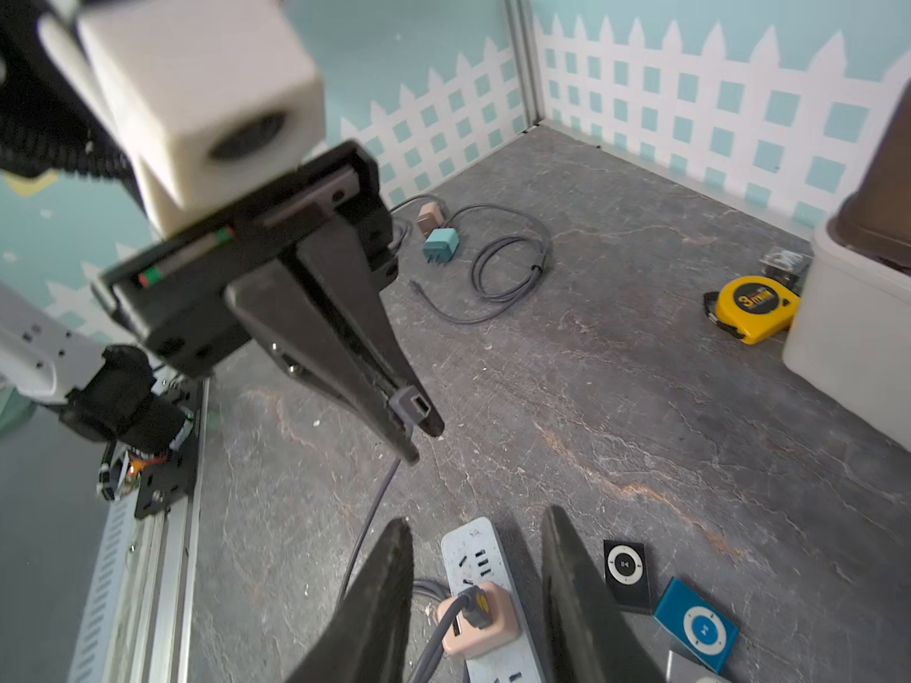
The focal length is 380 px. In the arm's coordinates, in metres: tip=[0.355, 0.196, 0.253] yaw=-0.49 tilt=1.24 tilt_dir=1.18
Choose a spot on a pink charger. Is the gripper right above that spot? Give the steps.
Pink charger: pixel (501, 623)
Where the gripper would land: (570, 658)
Error right in the image ≈ -0.032 m
Error up in the image ≈ 0.010 m
Image right, in the arm's axes = (cos(yaw), sin(yaw)) = (cos(-0.49), sin(-0.49)) = (0.882, -0.471)
Image up, in the arm's axes = (-sin(yaw), cos(yaw)) = (0.471, 0.882)
Move = error right · image right + error up · image up = -0.032 · (0.882, -0.471) + 0.010 · (0.471, 0.882) = (-0.024, 0.024) m
Goal = tip + move = (0.355, 0.196) + (-0.024, 0.024) = (0.331, 0.220) m
Length of the move = √((-0.024)² + 0.024²) = 0.034 m
Lined up (within 0.02 m)? 0.034 ≥ 0.02, so no
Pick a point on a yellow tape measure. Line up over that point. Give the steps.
Yellow tape measure: pixel (756, 308)
Where the gripper would land: (570, 658)
Error right in the image ≈ 0.206 m
Error up in the image ≈ 0.222 m
Image right, in the arm's axes = (cos(yaw), sin(yaw)) = (cos(-0.49), sin(-0.49)) = (0.882, -0.471)
Image up, in the arm's axes = (-sin(yaw), cos(yaw)) = (0.471, 0.882)
Move = error right · image right + error up · image up = 0.206 · (0.882, -0.471) + 0.222 · (0.471, 0.882) = (0.286, 0.099) m
Goal = tip + move = (0.355, 0.196) + (0.286, 0.099) = (0.641, 0.295) m
Length of the move = √(0.286² + 0.099²) = 0.303 m
Lined up to begin with (within 0.02 m)? 0.303 ≥ 0.02, so no
